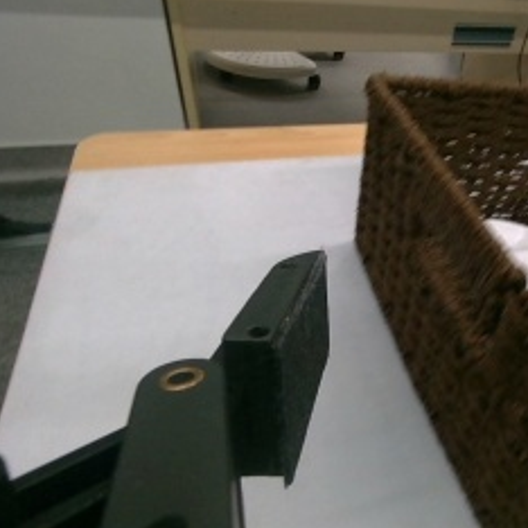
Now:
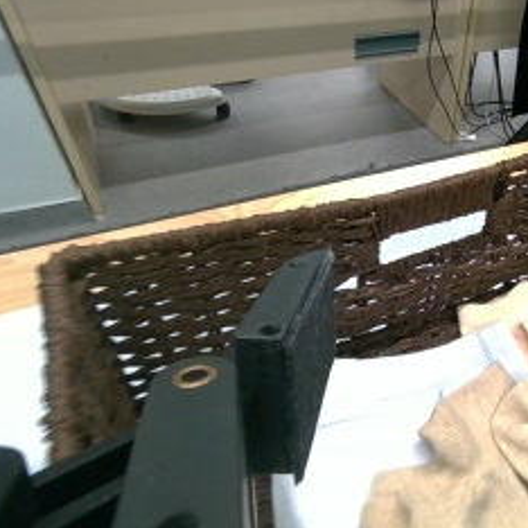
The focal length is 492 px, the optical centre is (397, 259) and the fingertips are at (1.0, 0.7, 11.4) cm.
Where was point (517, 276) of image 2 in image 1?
out of view
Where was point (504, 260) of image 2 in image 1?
out of view
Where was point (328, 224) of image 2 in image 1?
out of view
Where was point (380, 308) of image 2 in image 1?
out of view
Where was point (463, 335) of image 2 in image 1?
out of view
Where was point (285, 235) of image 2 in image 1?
[508, 103]
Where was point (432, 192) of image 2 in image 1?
out of view
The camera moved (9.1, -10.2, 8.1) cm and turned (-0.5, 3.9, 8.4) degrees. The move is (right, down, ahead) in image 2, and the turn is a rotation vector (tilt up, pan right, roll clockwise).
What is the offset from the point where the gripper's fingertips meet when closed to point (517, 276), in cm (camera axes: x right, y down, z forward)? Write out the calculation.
Match in image 1: out of view, so can't triangulate
Estimated depth: about 35.7 cm
Right of the camera = (x - centre x) * depth / focal length = (517 - 397) * 35.7 / 492 = 8.7 cm
Down from the camera = (y - centre y) * depth / focal length = (276 - 259) * 35.7 / 492 = 1.2 cm
From the fingertips = (right, down, depth) - fingertips = (8.7, 1.2, 35.7) - (1.0, 0.7, 11.4) = (7.7, 0.5, 24.3) cm
Would the fingertips close on that exact spot? no
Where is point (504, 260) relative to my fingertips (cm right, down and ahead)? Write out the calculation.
Match in image 1: out of view, so can't triangulate
Estimated depth: about 33.6 cm
Right of the camera = (x - centre x) * depth / focal length = (504 - 397) * 33.6 / 492 = 7.3 cm
Down from the camera = (y - centre y) * depth / focal length = (260 - 259) * 33.6 / 492 = 0.1 cm
From the fingertips = (right, down, depth) - fingertips = (7.3, 0.1, 33.6) - (1.0, 0.7, 11.4) = (6.3, -0.6, 22.2) cm
Would the fingertips close on that exact spot? no
